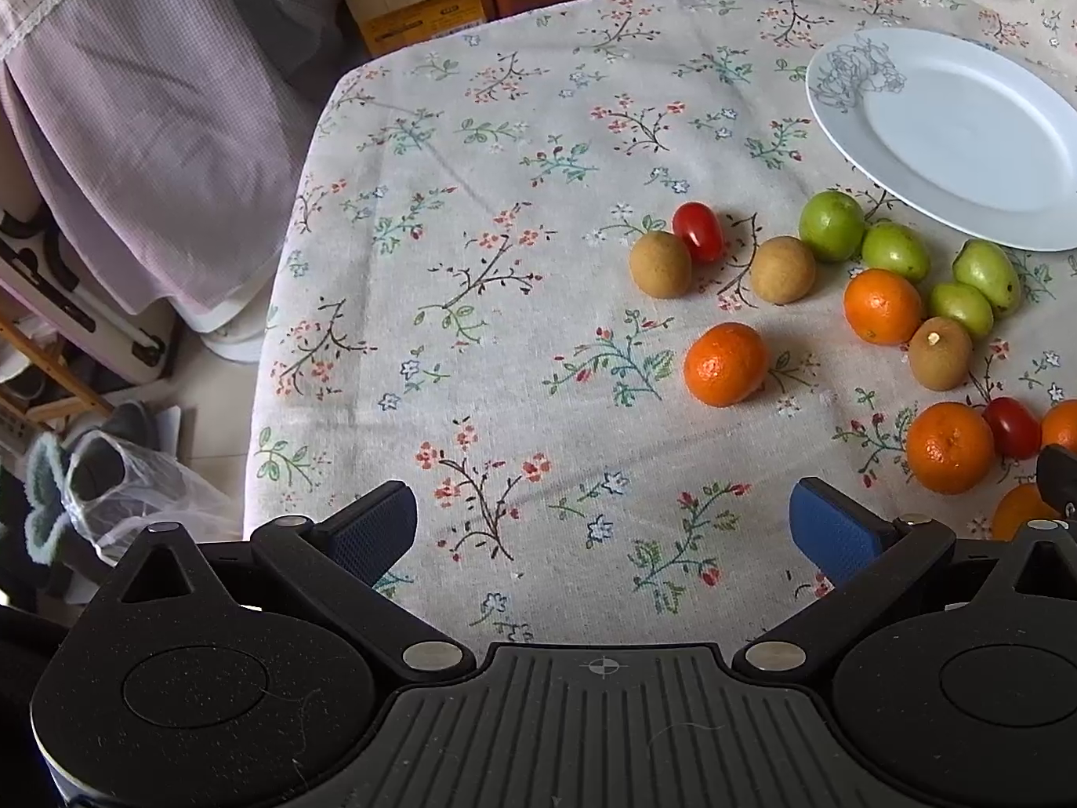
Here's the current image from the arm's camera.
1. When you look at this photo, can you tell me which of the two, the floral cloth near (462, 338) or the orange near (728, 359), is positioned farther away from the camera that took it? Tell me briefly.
the floral cloth
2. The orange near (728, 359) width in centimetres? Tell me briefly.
Best guess: 3.2 centimetres.
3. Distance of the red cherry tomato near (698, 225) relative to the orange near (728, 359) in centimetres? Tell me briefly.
Straight line: 7.7 centimetres.
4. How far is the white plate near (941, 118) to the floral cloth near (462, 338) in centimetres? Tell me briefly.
Straight line: 29.9 centimetres.
